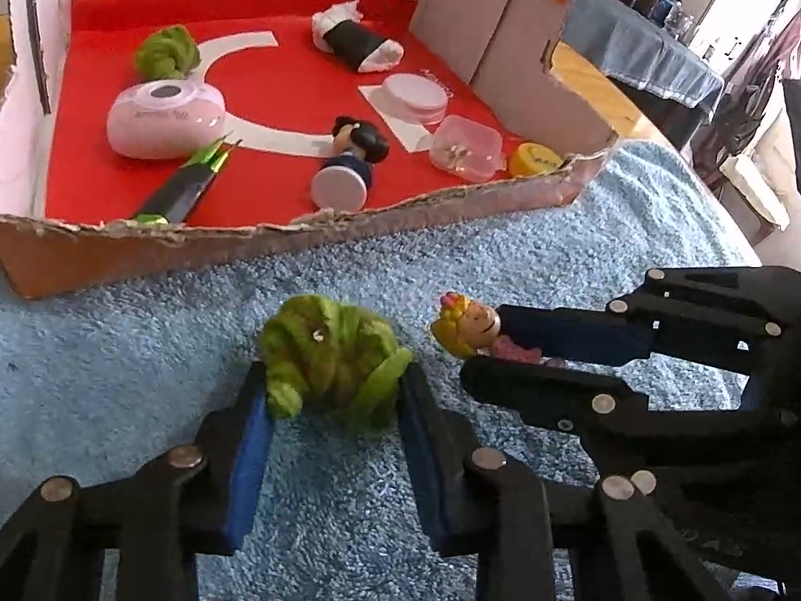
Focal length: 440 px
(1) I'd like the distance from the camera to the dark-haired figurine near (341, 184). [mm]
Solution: 163 millimeters
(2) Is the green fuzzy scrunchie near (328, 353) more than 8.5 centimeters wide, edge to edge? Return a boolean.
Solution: false
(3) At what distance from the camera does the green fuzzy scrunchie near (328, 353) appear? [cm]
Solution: 11.8 centimeters
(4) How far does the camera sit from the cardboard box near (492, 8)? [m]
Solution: 0.253 meters
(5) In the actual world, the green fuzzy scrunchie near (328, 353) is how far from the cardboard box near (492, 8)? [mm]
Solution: 264 millimeters
